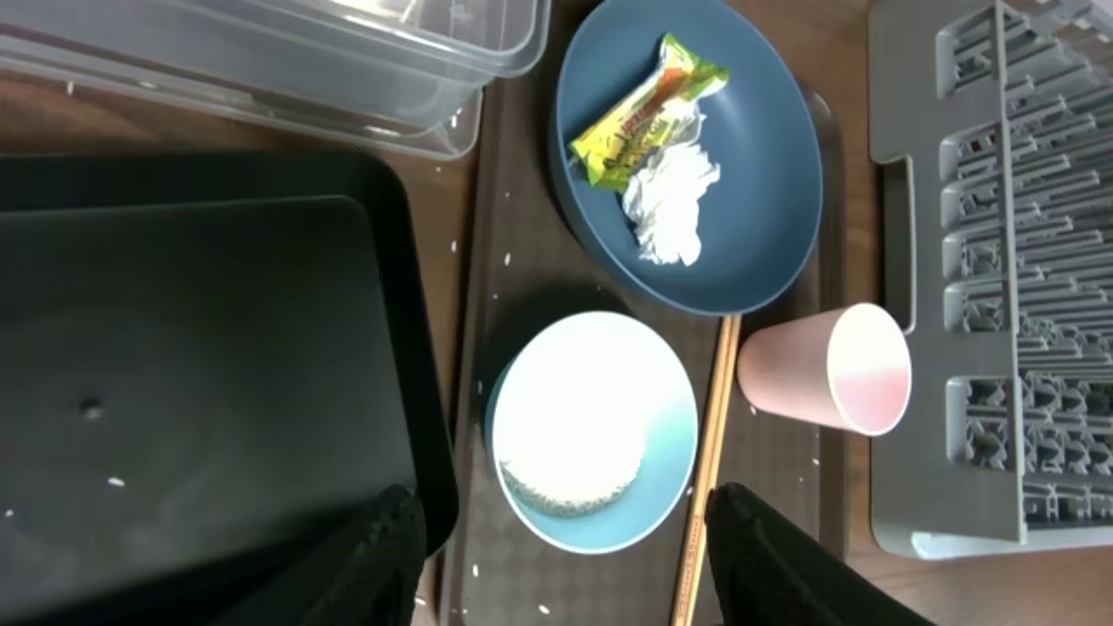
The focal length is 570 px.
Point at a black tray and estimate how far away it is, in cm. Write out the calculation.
Location: (218, 372)
Endpoints: (224, 155), (229, 588)
Size in pixels = sqrt((229 - 224)**2 + (588 - 155)**2) = 433 px
Real size ~ 18.9 cm
Distance from the camera = focal length * real size / size in pixels = 570 * 18.9 / 433 = 24.9 cm
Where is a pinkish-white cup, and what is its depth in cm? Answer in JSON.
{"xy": [825, 366], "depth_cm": 31.7}
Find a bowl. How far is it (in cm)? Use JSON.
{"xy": [759, 207], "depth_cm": 39.3}
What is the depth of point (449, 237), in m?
0.310
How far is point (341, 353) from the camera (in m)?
0.277
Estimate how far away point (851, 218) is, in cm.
47.1
